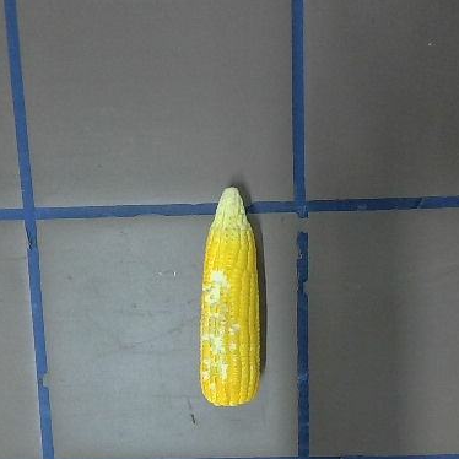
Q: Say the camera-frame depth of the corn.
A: 46.4 cm, roughly.
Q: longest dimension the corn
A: It measures roughly 18.1 cm.
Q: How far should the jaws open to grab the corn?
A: roughly 4.6 cm
